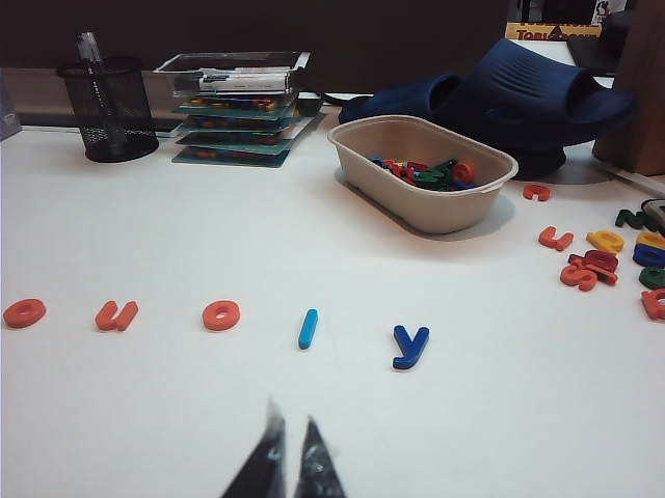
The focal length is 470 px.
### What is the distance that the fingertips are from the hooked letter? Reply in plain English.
The distance from the fingertips to the hooked letter is 26.9 centimeters.

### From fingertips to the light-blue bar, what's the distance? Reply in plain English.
The separation between the fingertips and the light-blue bar measures 21.0 centimeters.

